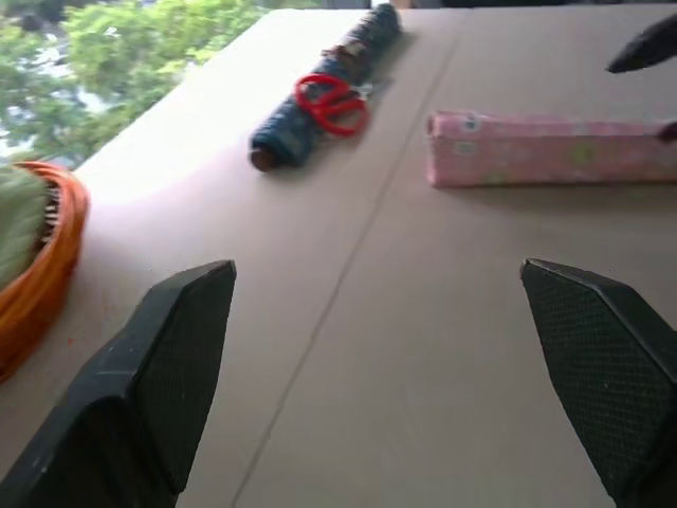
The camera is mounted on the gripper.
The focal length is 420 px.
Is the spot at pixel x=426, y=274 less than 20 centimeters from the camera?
No

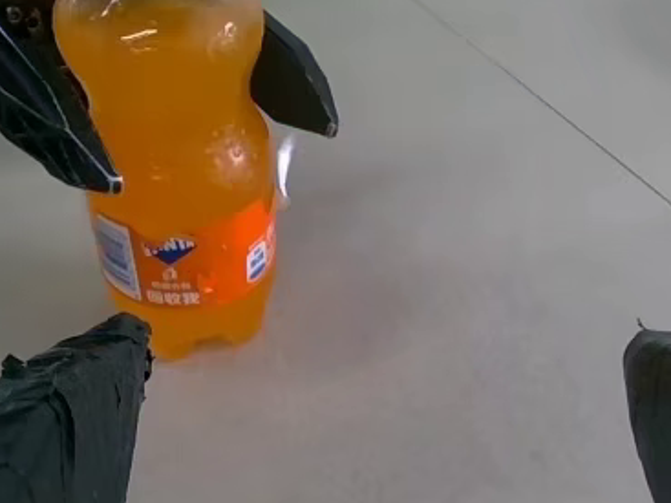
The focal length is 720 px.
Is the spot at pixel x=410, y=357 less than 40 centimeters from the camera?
Yes

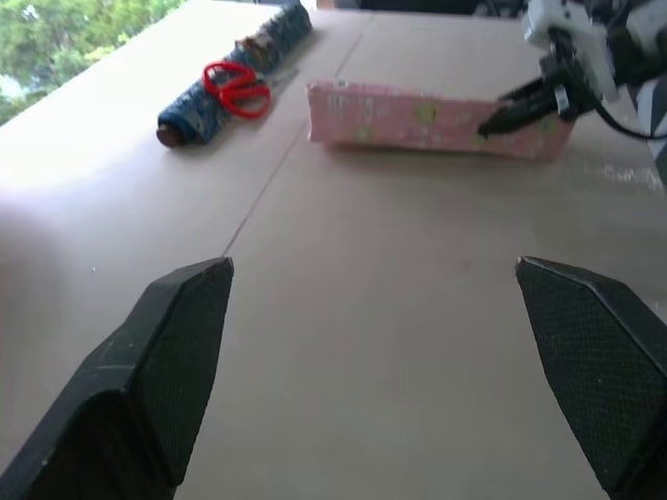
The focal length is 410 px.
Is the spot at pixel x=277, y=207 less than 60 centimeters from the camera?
Yes

